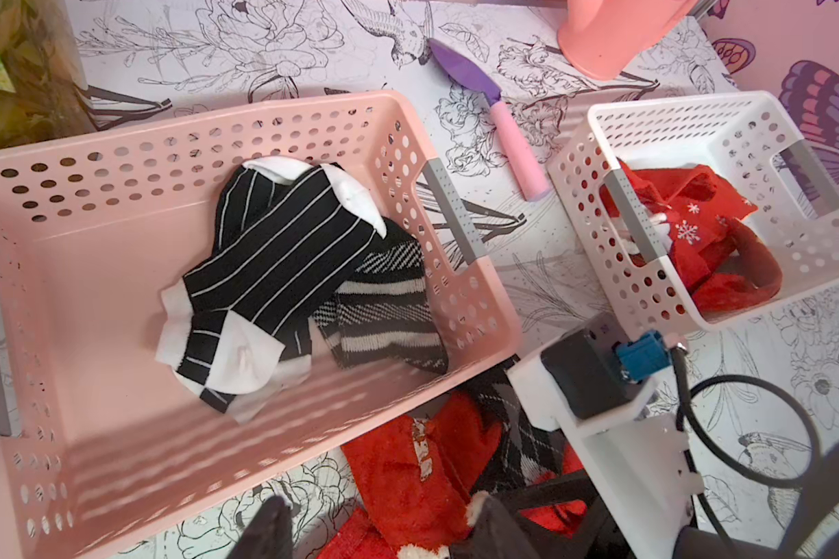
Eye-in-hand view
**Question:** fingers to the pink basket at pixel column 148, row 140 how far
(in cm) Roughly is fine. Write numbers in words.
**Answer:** twenty-eight centimetres

